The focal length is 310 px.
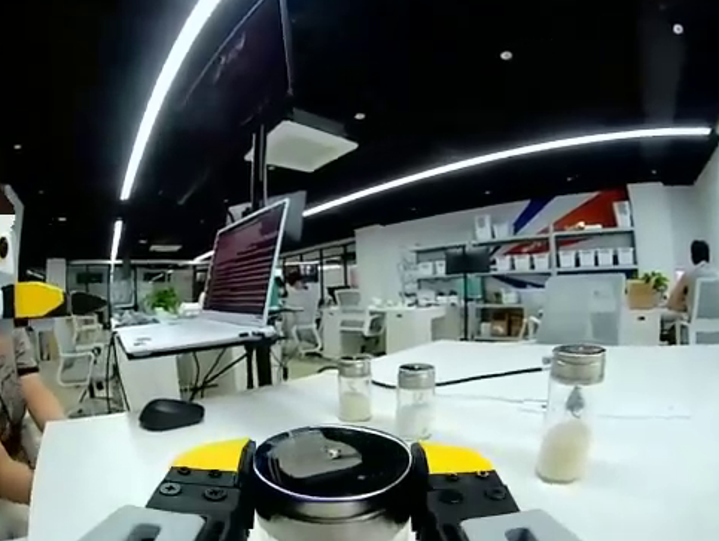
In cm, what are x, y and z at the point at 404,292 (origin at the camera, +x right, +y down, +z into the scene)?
(76.4, 37.4, 533.4)

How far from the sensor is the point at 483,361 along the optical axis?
733 mm

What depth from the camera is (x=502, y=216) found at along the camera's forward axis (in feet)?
16.289

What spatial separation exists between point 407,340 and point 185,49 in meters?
3.386

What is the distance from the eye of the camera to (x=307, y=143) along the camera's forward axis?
9.909 feet

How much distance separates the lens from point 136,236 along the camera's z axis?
164.97 inches

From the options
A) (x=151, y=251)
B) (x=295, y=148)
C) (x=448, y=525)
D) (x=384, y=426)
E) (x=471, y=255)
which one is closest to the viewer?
(x=448, y=525)

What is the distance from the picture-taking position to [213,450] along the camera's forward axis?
8.0 centimetres

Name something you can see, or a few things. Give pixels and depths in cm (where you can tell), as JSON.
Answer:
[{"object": "silver cap", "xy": [578, 365], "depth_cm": 20.4}, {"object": "open white laptop", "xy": [227, 280], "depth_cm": 67.7}, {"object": "black computer mouse", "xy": [171, 413], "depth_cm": 34.2}, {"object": "white desk", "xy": [695, 497]}, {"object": "black cable", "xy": [503, 374]}]

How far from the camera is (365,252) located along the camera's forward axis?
566.8 centimetres

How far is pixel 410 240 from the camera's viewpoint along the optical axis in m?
5.460

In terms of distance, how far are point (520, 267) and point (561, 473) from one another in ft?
16.426

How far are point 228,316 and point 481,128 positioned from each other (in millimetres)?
3426

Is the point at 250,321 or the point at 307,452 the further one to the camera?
the point at 250,321

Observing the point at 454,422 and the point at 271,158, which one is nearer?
the point at 454,422

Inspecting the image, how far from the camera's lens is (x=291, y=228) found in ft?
6.133

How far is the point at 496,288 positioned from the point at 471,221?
1.208m

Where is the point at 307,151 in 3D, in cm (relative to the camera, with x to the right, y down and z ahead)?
(-53.6, -128.8, 317.7)
